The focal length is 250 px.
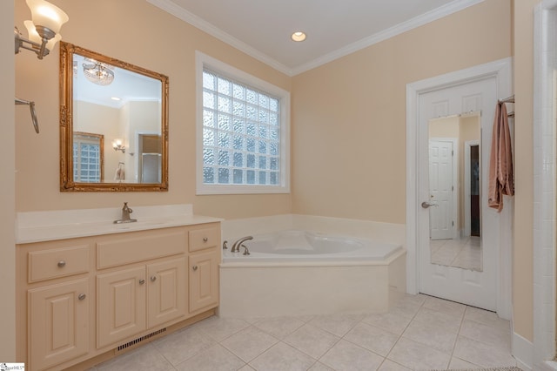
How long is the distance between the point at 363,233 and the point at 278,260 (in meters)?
1.22

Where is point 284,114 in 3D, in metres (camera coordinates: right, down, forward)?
(0.08, -1.02, 3.58)

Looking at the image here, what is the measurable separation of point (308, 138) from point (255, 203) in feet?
3.83

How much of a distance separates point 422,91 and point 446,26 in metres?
0.59

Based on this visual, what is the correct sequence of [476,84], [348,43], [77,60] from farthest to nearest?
[348,43], [476,84], [77,60]

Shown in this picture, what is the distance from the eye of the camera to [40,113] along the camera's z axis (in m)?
1.68

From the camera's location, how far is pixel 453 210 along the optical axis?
96.0 inches

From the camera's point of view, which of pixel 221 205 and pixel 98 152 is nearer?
pixel 98 152

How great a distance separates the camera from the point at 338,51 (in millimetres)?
3086

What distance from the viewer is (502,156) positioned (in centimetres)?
190

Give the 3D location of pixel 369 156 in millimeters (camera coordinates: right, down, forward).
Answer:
(1057, -339, 2893)

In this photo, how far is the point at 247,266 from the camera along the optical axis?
7.09 ft

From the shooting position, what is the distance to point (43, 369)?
4.33 ft

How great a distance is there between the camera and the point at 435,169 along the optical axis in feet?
8.25

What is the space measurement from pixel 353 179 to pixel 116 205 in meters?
2.45

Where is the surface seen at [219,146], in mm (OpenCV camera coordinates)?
(-677, -446, 2867)

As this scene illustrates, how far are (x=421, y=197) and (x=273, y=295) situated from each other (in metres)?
1.80

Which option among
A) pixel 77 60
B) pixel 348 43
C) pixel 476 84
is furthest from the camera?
pixel 348 43

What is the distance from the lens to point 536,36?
149 cm

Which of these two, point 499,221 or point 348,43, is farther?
point 348,43

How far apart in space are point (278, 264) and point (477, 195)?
1.94m

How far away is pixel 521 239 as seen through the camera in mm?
1580
